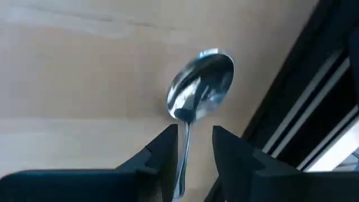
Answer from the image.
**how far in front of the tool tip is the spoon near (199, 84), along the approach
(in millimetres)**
5 mm.

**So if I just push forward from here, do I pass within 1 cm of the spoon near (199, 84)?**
No.

